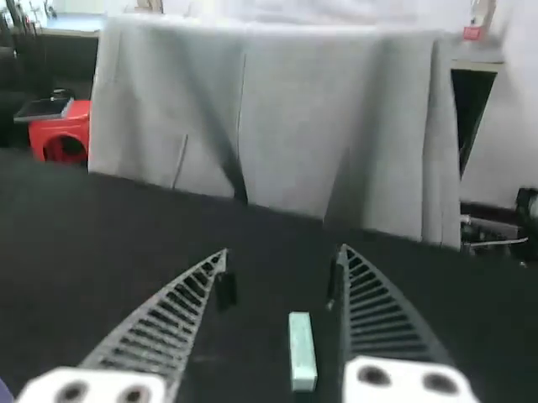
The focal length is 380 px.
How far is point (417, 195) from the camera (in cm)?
50.2
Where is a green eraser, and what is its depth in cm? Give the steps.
Position in the image: (302, 348)
Edges: (289, 352), (314, 351)
Size in pixels = sqrt((314 - 289)^2 + (352 - 351)^2) = 25 px
Actual size ≈ 1.9 cm
Depth = focal length * actual size / size in pixels = 380 * 1.9 / 25 = 28.9 cm
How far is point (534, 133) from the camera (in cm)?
136.6
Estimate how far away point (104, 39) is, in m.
0.453
